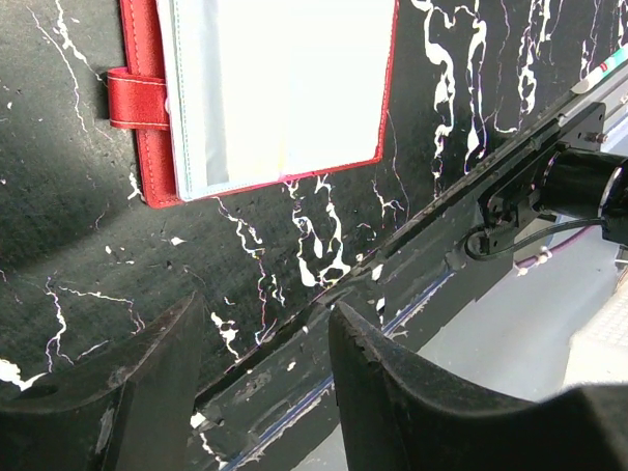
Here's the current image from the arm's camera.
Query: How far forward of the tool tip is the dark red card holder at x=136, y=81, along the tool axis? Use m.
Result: About 0.085 m
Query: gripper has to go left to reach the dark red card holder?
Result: Yes
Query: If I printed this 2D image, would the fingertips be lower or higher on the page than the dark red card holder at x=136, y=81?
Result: Lower
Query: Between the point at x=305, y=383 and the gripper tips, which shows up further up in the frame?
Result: The gripper tips
